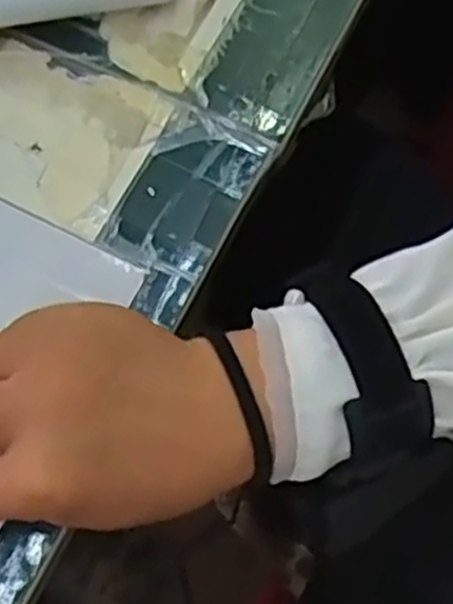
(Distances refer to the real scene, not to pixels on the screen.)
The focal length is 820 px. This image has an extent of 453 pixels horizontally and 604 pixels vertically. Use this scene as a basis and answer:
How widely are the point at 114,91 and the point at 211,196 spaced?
7.2cm

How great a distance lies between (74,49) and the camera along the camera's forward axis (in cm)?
39.0

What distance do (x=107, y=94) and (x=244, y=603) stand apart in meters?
0.62

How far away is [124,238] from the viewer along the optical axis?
361 millimetres

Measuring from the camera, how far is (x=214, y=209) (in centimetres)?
36.5

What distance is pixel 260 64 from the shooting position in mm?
384

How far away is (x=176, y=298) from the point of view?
0.35m

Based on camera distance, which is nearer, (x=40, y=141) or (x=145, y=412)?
(x=145, y=412)

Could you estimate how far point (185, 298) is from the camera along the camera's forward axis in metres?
0.35

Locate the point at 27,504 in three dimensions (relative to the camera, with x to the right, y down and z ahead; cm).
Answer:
(-6.3, 6.4, 26.7)

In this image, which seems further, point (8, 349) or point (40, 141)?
point (40, 141)

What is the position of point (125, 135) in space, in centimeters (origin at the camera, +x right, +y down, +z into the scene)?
(-4.7, -7.7, 37.5)

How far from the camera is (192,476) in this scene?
11.51 inches

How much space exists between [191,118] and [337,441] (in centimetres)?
16.3

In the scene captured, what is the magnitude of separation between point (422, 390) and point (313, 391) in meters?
0.04

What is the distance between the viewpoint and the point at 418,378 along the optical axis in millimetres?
309

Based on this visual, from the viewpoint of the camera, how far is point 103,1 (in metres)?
0.38

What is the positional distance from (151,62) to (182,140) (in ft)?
0.14

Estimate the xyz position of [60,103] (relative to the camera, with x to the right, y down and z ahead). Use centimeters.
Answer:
(-7.9, -9.4, 38.1)

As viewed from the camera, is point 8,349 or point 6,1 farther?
point 6,1

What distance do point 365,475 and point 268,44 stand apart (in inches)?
7.95
